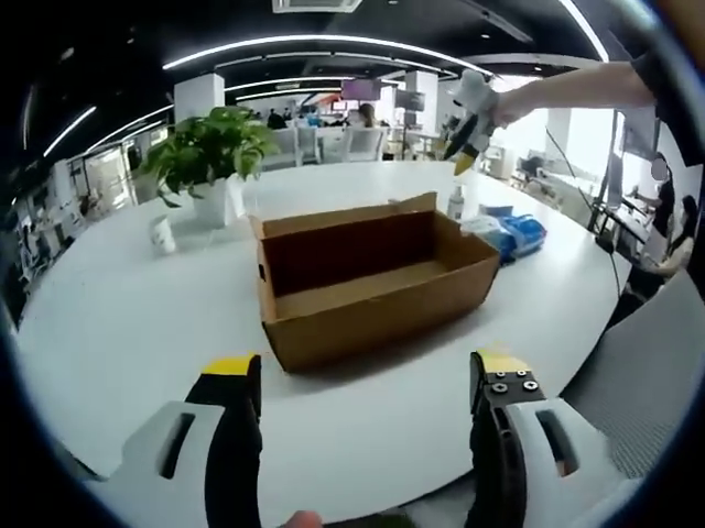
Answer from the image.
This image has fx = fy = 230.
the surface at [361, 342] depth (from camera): 24.0 cm
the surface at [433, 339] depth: 26.9 cm
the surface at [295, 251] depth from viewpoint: 32.0 cm
